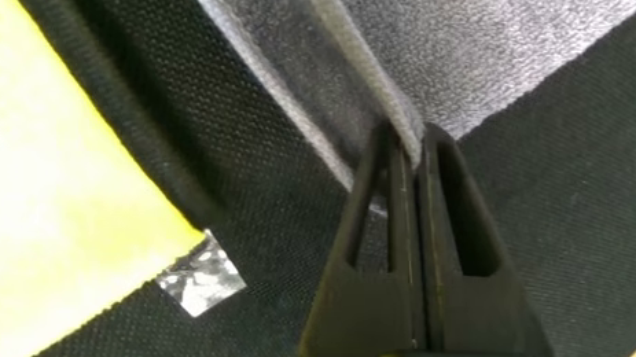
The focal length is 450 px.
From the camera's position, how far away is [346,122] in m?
0.130

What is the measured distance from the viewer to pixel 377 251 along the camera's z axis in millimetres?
156

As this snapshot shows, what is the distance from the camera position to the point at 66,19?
0.094m

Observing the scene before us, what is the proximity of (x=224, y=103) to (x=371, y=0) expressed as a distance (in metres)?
0.050

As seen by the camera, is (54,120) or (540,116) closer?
(54,120)

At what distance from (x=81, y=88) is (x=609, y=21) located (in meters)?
0.164

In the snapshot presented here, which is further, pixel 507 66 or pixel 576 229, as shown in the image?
pixel 576 229

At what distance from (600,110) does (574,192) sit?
3.2 cm

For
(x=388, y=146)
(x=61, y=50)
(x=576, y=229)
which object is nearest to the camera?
(x=61, y=50)

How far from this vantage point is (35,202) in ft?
0.328

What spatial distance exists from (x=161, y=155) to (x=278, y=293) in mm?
52

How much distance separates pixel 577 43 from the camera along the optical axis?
0.476 ft

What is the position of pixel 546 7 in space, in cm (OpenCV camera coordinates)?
(7.4, -5.6, 13.7)

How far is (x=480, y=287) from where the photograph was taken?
84 mm

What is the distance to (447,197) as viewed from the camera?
4.24 inches

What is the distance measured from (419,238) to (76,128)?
3.05 inches

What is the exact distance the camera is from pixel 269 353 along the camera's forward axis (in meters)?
0.136

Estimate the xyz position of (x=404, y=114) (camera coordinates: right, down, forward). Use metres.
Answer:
(0.025, -0.018, 0.124)

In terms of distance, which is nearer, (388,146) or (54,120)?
(54,120)

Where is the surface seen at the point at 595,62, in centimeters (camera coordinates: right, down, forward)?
(9.9, -4.2, 15.0)

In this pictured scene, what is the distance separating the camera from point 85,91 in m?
0.097

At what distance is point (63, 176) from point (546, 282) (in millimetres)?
168

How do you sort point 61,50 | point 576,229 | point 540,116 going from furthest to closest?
point 576,229 → point 540,116 → point 61,50
